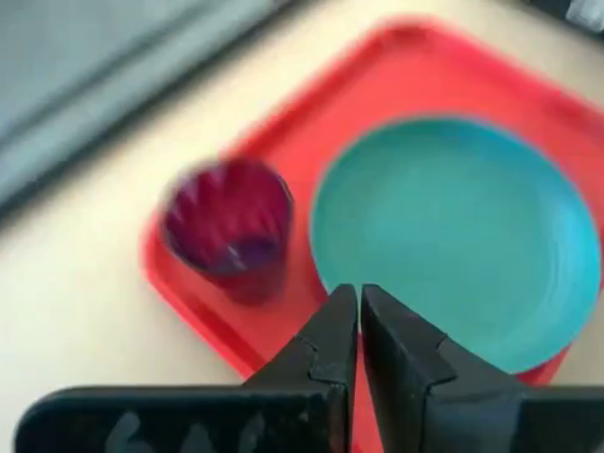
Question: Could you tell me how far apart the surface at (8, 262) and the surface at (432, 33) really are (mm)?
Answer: Just about 523 mm.

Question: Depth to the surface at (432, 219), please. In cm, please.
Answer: That's 37.3 cm.

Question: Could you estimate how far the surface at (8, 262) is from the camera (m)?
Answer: Somewhere near 0.396 m.

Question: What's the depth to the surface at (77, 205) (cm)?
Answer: Approximately 42.0 cm.

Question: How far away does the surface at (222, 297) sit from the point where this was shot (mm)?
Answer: It's roughly 361 mm from the lens.

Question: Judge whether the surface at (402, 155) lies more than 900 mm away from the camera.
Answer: No

